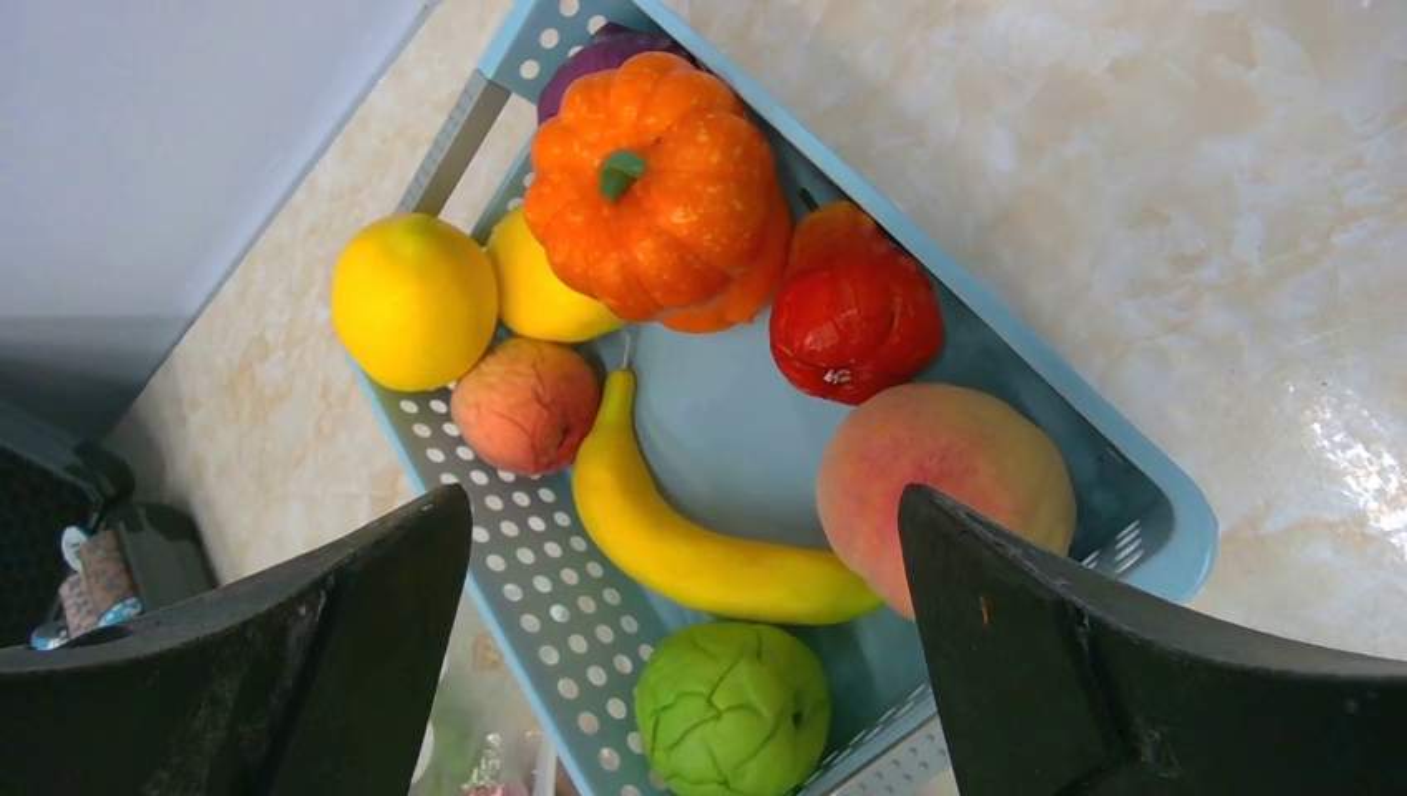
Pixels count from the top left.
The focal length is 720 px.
Give your best guess for how wide the lemon located at x=412, y=277 is. [cm]
=> Roughly 6.8 centimeters.
Work out whether the orange pumpkin located at x=657, y=214 or the banana located at x=740, y=579 is the more distant one.
=> The banana.
